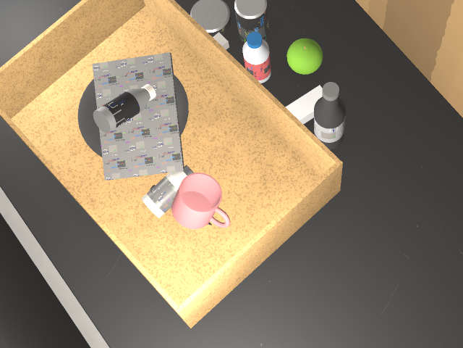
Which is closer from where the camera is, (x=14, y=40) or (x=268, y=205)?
(x=268, y=205)

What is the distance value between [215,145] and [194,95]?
12.1 centimetres

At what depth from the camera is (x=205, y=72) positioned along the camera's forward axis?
6.226 feet

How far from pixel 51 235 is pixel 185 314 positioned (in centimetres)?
36.8

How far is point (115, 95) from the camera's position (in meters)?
1.784

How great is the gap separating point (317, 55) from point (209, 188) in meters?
0.357

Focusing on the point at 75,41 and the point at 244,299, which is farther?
the point at 75,41

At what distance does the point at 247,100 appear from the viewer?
6.026 feet

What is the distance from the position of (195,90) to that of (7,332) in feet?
2.030

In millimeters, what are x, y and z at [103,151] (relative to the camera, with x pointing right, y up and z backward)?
(-253, 44, -1784)

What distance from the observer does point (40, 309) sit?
86.77 inches

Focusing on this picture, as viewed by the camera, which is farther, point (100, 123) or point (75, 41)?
point (75, 41)

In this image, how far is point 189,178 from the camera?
1.711 m

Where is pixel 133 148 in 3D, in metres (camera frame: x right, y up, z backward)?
(-0.193, 0.049, -1.774)

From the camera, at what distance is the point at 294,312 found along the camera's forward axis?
1.724 metres

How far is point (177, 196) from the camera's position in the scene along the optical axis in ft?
5.545

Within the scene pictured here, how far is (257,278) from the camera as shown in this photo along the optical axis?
175.1cm
